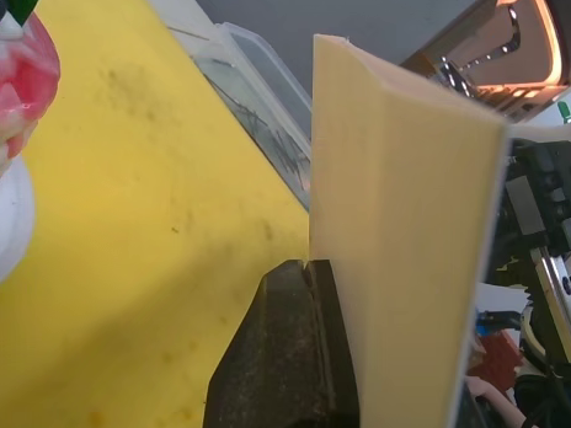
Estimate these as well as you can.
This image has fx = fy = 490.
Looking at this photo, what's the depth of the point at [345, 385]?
Close to 60 mm.
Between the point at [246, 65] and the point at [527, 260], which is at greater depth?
The point at [246, 65] is the farther one.
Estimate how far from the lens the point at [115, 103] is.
It's about 265 mm away.
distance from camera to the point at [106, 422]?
The point at [106, 422] sits about 148 mm away.
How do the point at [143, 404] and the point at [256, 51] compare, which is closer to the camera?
The point at [143, 404] is closer.
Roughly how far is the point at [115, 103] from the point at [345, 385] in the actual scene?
About 242 mm apart.
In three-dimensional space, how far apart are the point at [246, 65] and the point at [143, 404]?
Roughly 324 mm.
